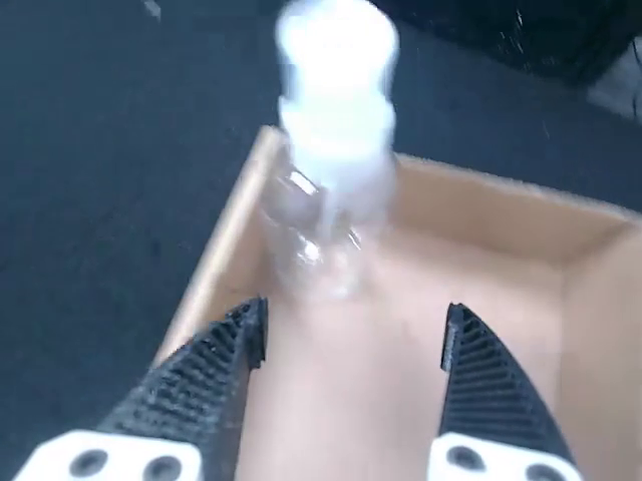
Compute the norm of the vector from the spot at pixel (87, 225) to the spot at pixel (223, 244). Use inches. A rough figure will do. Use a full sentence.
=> The straight-line distance between the spot at pixel (87, 225) and the spot at pixel (223, 244) is 4 in.
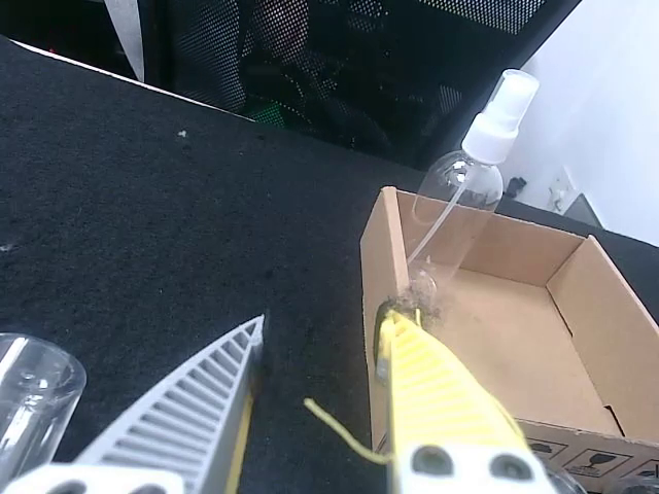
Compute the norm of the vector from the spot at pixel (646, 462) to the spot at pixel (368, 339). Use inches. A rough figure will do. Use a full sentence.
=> The straight-line distance between the spot at pixel (646, 462) and the spot at pixel (368, 339) is 6 in.
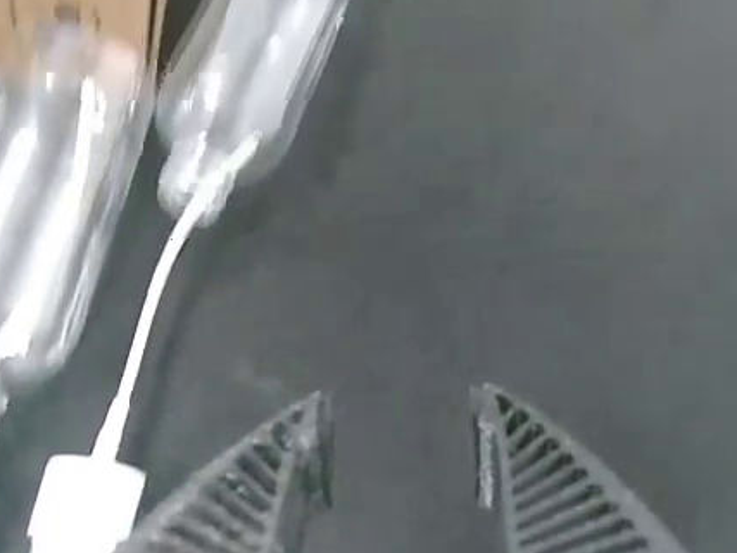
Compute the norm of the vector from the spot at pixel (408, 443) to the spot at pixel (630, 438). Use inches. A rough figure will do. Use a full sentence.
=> The straight-line distance between the spot at pixel (408, 443) and the spot at pixel (630, 438) is 3 in.
